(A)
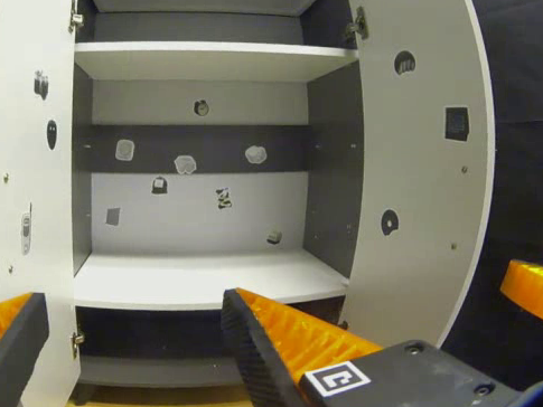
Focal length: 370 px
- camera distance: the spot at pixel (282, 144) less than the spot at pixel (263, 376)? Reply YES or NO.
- NO
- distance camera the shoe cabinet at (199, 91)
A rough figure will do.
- Estimated at 28 inches.
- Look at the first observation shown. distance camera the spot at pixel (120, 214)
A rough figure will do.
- Depth: 28 inches.
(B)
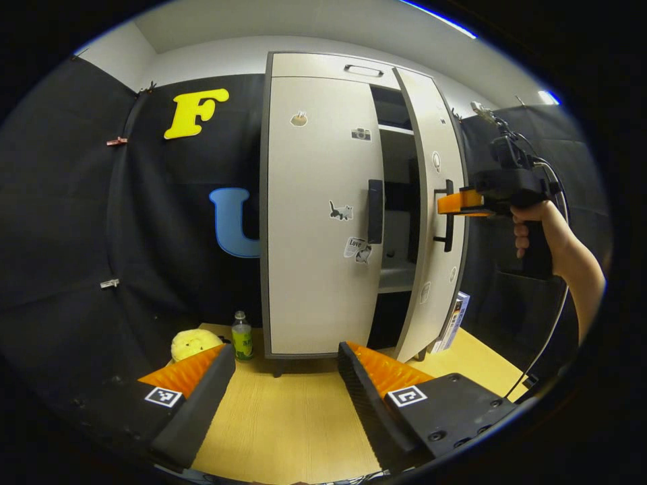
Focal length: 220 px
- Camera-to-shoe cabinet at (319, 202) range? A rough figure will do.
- 17 inches.
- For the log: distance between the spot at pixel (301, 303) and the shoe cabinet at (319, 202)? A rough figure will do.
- They're about 10 inches apart.
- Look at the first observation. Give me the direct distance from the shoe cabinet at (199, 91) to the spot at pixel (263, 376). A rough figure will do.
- Straight line: 28 inches.
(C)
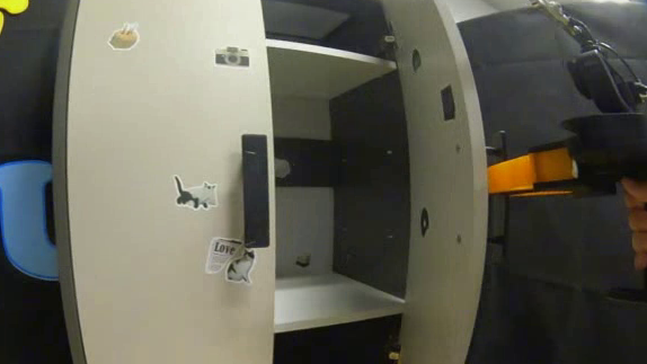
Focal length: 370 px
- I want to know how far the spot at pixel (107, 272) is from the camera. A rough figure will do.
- Estimated at 14 inches.
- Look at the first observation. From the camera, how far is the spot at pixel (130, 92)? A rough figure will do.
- Roughly 27 inches from the viewpoint.
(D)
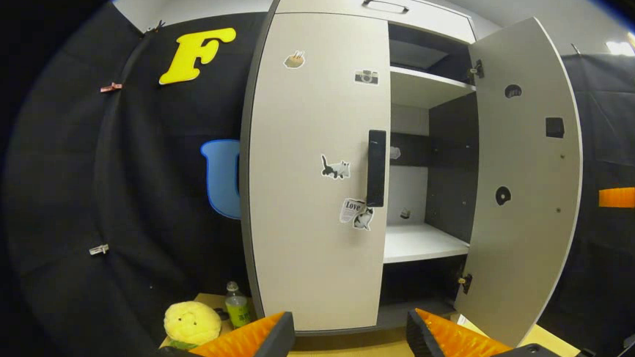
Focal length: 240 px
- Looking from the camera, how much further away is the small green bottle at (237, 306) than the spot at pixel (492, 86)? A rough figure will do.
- About 6 inches.
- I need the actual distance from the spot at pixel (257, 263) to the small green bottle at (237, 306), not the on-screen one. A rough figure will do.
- Roughly 10 inches.
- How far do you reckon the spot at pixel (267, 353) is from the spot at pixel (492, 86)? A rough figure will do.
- Estimated: 24 inches.
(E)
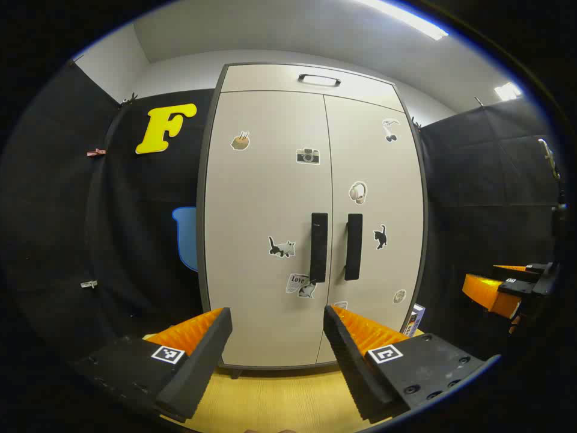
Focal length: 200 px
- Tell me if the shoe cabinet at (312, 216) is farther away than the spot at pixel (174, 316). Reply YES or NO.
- NO
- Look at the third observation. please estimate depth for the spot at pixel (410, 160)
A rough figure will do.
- It's about 22 inches away.
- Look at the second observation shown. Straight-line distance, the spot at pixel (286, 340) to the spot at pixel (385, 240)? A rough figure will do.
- It comes to 21 inches.
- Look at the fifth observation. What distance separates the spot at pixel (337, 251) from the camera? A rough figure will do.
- It's about 15 inches away.
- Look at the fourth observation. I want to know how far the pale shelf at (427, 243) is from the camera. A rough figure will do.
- Its depth is about 20 inches.
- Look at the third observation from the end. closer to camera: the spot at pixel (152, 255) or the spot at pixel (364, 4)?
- That's the spot at pixel (152, 255).
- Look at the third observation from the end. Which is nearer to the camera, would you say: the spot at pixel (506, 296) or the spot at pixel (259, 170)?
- I'd say the spot at pixel (259, 170).
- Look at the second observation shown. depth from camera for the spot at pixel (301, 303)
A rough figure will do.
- 18 inches or so.
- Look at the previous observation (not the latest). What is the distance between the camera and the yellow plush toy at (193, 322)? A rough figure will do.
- Depth: 18 inches.
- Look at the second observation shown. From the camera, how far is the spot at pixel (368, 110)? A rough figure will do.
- Depth: 17 inches.
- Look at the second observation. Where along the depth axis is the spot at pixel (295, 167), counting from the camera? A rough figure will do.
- About 17 inches from the camera.
